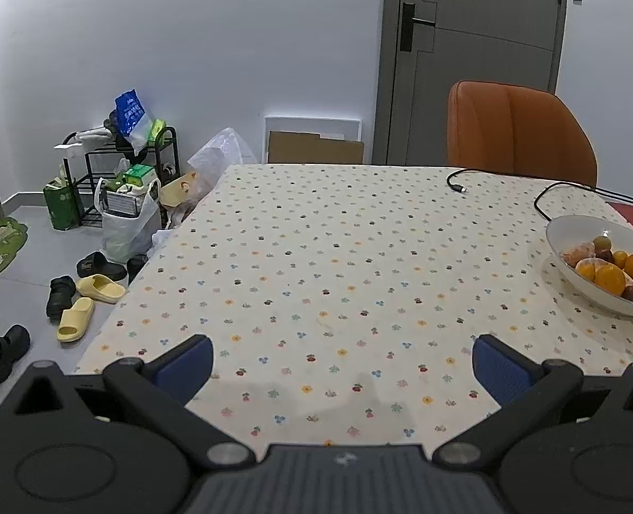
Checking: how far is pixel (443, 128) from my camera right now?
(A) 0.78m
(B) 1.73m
B
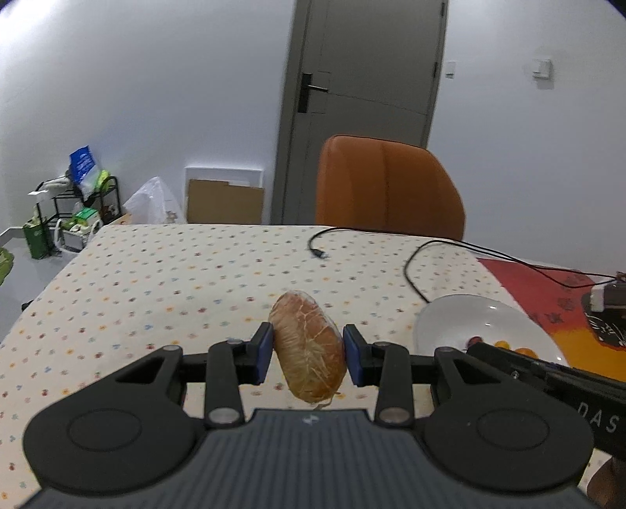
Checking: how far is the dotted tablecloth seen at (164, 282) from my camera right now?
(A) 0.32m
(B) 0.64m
A
